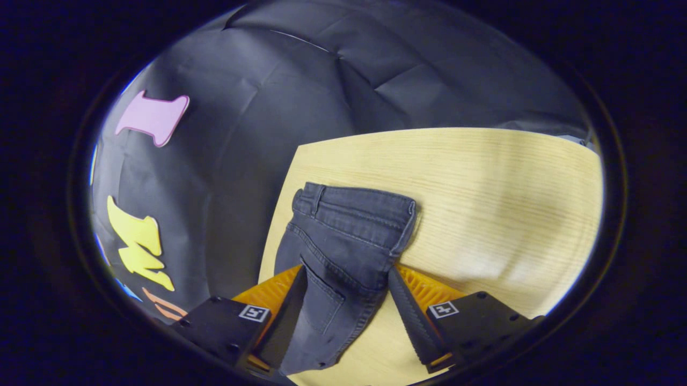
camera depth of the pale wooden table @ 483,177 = 98 millimeters
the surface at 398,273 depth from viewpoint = 115 millimeters
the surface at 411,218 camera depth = 125 millimeters
